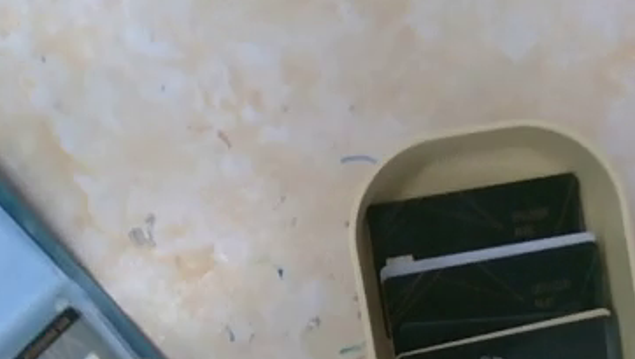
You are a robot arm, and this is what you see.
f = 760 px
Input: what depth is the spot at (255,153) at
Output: 33.0 centimeters
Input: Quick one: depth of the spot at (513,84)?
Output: 32.5 centimeters
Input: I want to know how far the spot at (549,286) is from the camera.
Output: 29.2 centimeters
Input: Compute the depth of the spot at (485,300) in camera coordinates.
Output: 29.3 centimeters
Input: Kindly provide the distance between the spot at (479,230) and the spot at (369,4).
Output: 10.9 centimeters
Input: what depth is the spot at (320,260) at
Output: 32.1 centimeters
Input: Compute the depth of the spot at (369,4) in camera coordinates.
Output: 33.5 centimeters
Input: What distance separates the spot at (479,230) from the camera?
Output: 30.0 centimeters
